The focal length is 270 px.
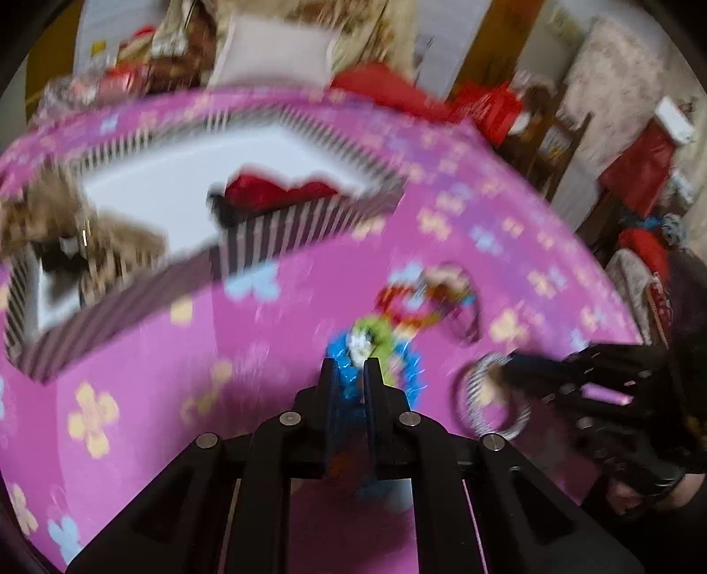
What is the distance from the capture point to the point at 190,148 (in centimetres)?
23.5

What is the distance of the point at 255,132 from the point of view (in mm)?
287

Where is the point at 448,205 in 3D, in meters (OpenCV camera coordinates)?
(0.118, -0.113, 0.312)

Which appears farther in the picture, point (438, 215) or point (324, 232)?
point (438, 215)

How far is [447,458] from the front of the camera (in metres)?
0.06

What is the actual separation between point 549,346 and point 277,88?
926mm

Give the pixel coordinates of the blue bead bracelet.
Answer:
(348, 379)

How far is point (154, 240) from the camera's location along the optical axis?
14.3 cm

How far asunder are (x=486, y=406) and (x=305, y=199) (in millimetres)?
189

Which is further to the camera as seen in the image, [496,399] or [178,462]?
[496,399]

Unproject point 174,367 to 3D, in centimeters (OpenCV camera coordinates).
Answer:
(-9.5, 3.7, 11.8)

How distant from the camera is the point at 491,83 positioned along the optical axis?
0.95 metres

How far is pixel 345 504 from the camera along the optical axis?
10.2cm

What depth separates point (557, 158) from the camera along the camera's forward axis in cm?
97.9

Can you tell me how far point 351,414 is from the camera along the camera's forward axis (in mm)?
127

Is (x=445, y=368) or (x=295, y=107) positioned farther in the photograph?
(x=295, y=107)

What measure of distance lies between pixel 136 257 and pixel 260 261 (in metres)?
0.08

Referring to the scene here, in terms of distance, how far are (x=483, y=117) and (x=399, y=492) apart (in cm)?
132.3
